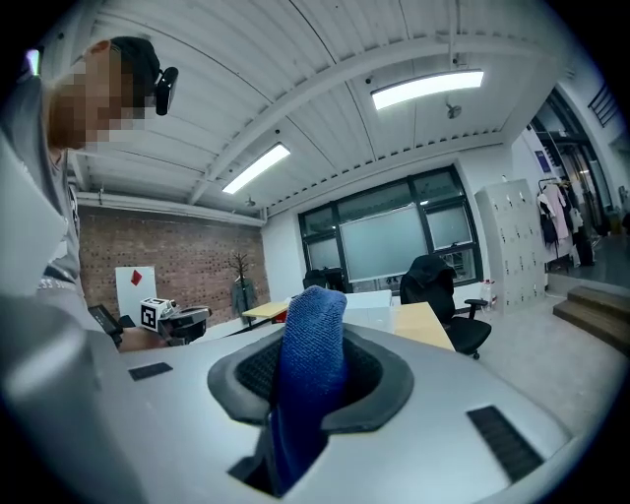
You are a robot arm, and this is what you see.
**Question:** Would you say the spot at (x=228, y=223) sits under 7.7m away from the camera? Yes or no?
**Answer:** Yes

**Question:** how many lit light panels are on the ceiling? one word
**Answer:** Two

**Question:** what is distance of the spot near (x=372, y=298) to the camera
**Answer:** 0.74m

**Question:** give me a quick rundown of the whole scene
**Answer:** Fisheye view of an office-like room with a brick wall, a wide window, desks, a black office chair and pale lockers, plus clothes on a rack to the right. A person in a dark cap with a device on it stands at the left, face pixelated. A piece of knitted-looking fabric stands up close to the camera, against a dark-rimmed opening in a grey surface.

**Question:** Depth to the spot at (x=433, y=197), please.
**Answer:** 2.31m

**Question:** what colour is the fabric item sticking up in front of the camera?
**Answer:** Blue

